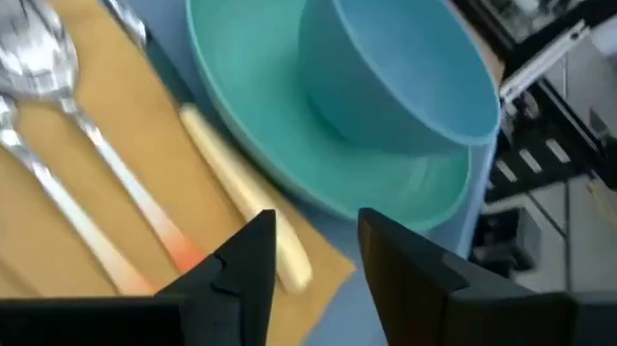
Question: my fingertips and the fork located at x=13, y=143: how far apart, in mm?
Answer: About 121 millimetres

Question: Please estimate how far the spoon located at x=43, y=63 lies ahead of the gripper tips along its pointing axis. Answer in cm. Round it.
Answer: About 6 centimetres

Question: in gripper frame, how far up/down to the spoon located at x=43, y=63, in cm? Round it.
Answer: 4 centimetres up

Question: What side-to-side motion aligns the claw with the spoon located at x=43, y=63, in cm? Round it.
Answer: 12 centimetres to the left

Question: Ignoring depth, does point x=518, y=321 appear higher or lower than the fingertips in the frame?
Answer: Lower

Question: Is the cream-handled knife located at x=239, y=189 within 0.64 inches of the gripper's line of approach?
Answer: No

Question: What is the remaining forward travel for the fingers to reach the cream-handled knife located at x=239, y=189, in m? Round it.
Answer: About 0.06 metres

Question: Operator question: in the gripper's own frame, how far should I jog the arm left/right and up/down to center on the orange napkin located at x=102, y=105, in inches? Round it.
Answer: 4 inches to the left, then 1 inch up

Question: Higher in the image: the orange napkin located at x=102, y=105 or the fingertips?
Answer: The orange napkin located at x=102, y=105

